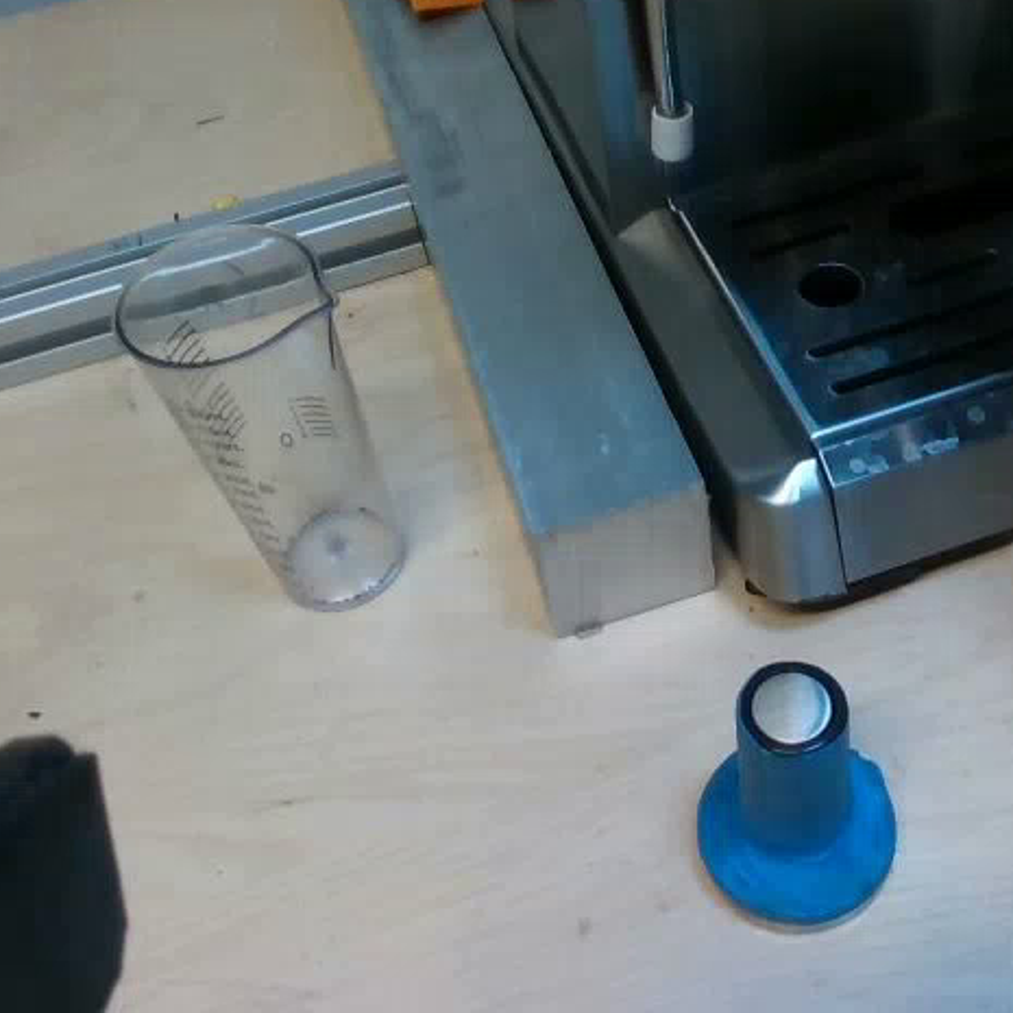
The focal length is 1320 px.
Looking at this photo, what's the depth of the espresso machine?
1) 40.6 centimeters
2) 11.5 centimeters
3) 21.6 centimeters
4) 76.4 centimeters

1

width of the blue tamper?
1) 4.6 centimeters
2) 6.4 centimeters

1

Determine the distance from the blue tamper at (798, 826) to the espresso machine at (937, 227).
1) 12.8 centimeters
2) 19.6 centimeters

2

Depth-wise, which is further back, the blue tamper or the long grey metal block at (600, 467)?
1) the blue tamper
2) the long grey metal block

2

